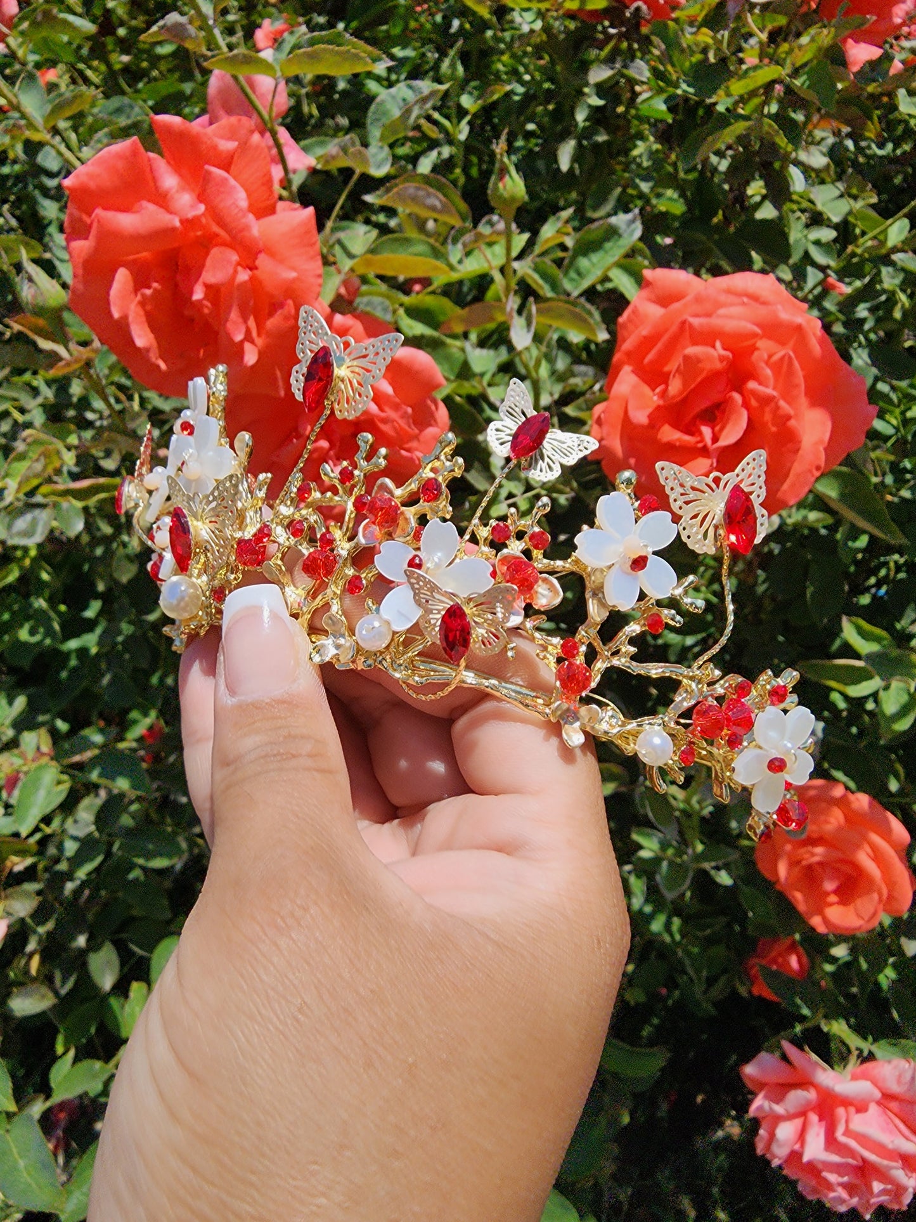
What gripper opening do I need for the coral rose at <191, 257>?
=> I'd estimate 0.086 meters.
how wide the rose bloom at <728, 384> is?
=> I'd put it at 0.081 meters.
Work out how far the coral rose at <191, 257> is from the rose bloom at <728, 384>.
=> Just about 0.166 meters.
